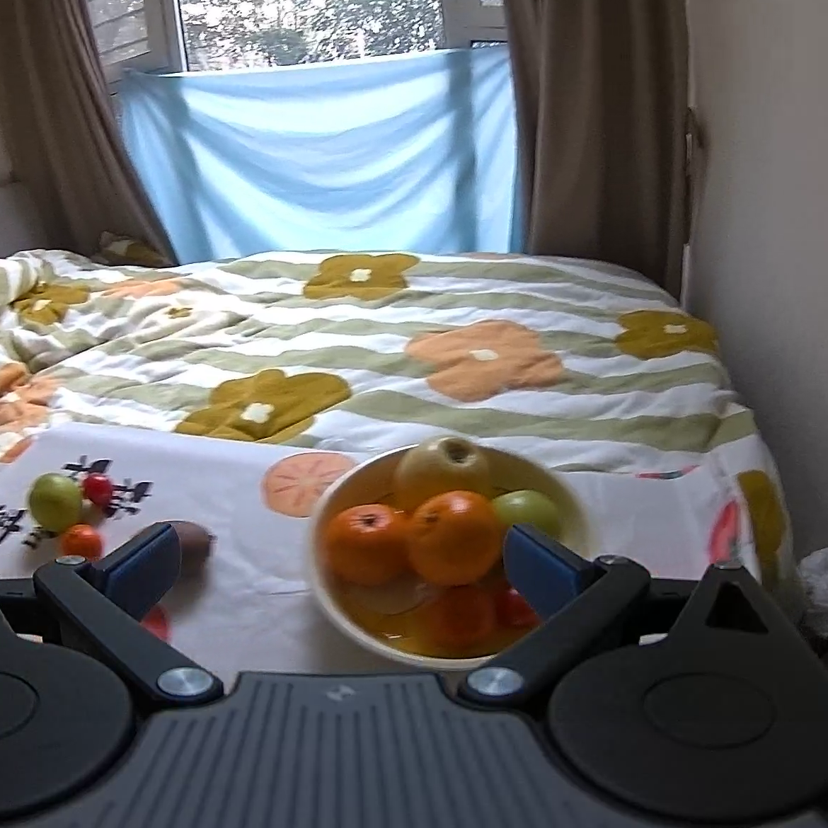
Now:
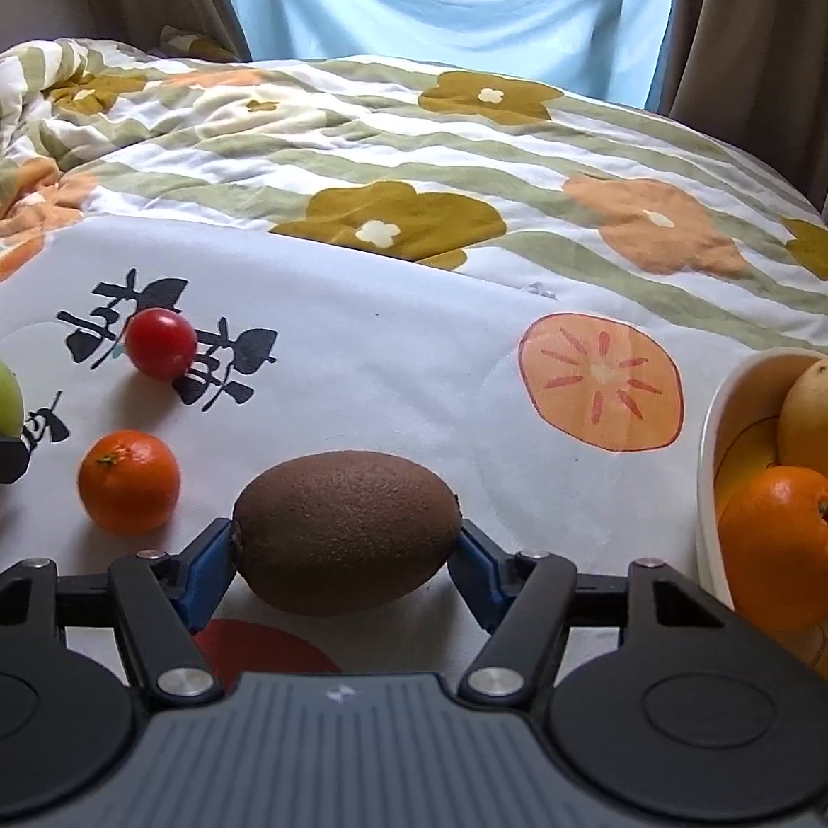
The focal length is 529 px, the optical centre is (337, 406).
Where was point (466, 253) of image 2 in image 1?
[316, 418]
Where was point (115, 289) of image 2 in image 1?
[75, 466]
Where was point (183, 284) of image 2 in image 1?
[108, 463]
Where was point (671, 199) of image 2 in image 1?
[502, 334]
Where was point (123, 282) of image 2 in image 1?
[79, 462]
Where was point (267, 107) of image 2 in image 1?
[184, 314]
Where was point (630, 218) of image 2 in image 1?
[456, 361]
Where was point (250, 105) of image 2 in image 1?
[171, 313]
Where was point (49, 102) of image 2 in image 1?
[15, 313]
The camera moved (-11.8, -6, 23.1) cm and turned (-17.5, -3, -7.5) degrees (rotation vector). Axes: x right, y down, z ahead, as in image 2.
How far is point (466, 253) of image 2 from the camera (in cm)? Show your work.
Same point in image 1: (316, 418)
Lens distortion: too large to triangulate
Depth by eye ≈ 55.2 cm
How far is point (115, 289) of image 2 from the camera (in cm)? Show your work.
Same point in image 1: (75, 466)
Lens distortion: too large to triangulate
Depth by eye ≈ 26.8 cm
